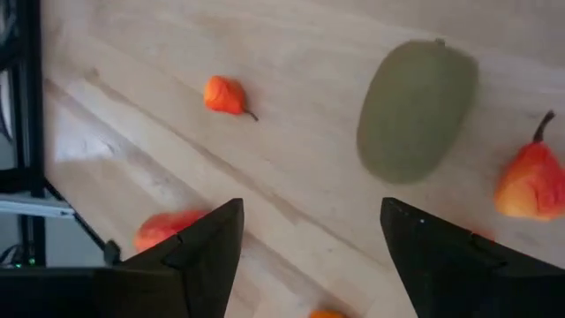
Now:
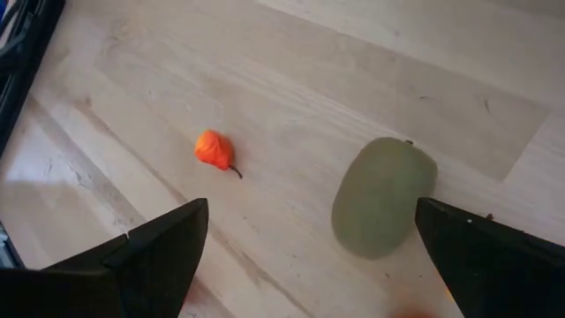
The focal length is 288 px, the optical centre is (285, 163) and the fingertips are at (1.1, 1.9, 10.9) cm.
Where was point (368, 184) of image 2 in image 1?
[393, 102]
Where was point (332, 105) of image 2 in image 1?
[341, 16]
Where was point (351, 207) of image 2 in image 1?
[377, 131]
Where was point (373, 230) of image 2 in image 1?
[405, 154]
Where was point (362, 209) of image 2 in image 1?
[389, 132]
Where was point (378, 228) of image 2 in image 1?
[410, 150]
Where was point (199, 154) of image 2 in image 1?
[210, 103]
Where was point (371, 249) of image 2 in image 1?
[405, 173]
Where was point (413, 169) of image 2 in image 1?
[447, 74]
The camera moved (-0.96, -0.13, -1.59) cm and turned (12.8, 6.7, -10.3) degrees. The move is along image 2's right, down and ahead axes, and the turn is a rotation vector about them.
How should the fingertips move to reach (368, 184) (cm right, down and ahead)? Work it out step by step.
Same point in image 1: (393, 102)
Lens distortion: small
With the camera's turn undone = (393, 102) rotated by (-12.8, -6.7, 10.3) degrees = (358, 184)
Shift in x = 358 - 368 = -10 px
Pixels from centre = 358 - 285 = 73 px
Depth = (focal length * move right - pixels from centre * move ahead) / shift = (288 * (-0.96) - 73 * (-1.59)) / (-10) = (-276.48 - (-116.07)) / (-10) = -160.41 / (-10) = 16.0 cm
Right of the camera = (x - centre x) * depth / focal length = (368 - 285) * 16.0 / 288 = 4.6 cm
Down from the camera = (y - centre y) * depth / focal length = (184 - 163) * 16.0 / 288 = 1.2 cm
From the fingertips = (right, down, depth) - fingertips = (4.6, 1.2, 16.0) - (1.1, 1.9, 10.9) = (3.5, -0.7, 5.1) cm
Would closing now pinch that exact spot? no
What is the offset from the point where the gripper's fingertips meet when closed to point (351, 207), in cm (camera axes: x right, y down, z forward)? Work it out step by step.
Same point in image 1: (377, 131)
Lens distortion: small
With the camera's turn undone = (377, 131) rotated by (-12.8, -6.7, 10.3) degrees = (340, 209)
Shift in x = 340 - 351 = -11 px
Pixels from centre = 340 - 285 = 55 px
Depth = (focal length * move right - pixels from centre * move ahead) / shift = (288 * (-0.96) - 55 * (-1.59)) / (-11) = (-276.48 - (-87.45)) / (-11) = -189.03 / (-11) = 17.2 cm
Right of the camera = (x - centre x) * depth / focal length = (351 - 285) * 17.2 / 288 = 3.9 cm
Down from the camera = (y - centre y) * depth / focal length = (207 - 163) * 17.2 / 288 = 2.6 cm
From the fingertips = (right, down, depth) - fingertips = (3.9, 2.6, 17.2) - (1.1, 1.9, 10.9) = (2.8, 0.7, 6.3) cm
Would closing now pinch that exact spot? no
